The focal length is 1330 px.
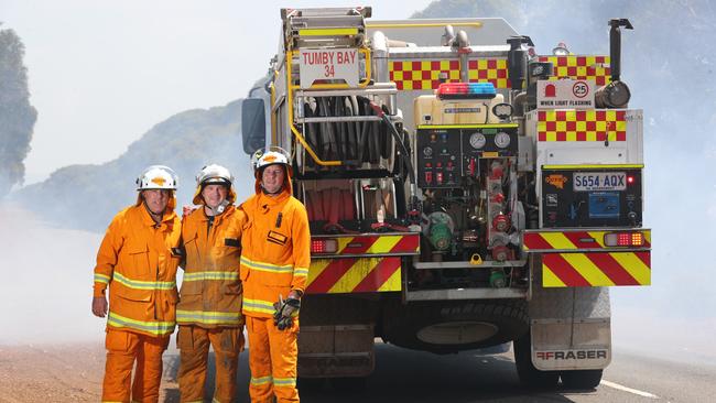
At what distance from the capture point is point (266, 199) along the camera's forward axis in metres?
7.95

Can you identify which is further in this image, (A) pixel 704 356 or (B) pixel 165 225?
(A) pixel 704 356

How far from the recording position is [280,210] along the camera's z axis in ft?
25.9

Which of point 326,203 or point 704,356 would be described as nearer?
point 326,203

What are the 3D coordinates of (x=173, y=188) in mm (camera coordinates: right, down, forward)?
(-1115, -77, 8016)

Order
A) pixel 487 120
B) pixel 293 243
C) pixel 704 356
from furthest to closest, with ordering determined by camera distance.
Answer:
1. pixel 704 356
2. pixel 487 120
3. pixel 293 243

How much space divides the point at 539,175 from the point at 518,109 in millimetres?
1247

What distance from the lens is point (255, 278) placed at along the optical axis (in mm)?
7805

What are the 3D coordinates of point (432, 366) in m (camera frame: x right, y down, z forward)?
(0.69, 1.52, 12.27)

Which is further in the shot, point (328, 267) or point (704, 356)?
point (704, 356)

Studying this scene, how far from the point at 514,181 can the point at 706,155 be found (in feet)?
64.7

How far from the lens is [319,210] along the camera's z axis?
891 cm

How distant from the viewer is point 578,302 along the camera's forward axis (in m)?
9.30

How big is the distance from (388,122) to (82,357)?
5.29m

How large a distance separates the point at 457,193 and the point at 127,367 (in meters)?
2.70

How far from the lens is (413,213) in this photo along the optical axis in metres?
8.98

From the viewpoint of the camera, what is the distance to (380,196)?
9070mm

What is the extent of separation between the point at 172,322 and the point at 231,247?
0.57 metres

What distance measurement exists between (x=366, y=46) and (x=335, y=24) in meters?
0.26

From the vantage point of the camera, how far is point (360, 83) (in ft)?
29.6

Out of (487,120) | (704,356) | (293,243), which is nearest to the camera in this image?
(293,243)

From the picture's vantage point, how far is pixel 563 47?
1064cm

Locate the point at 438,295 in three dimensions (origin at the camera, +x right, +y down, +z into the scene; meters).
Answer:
(0.54, 0.63, 8.88)
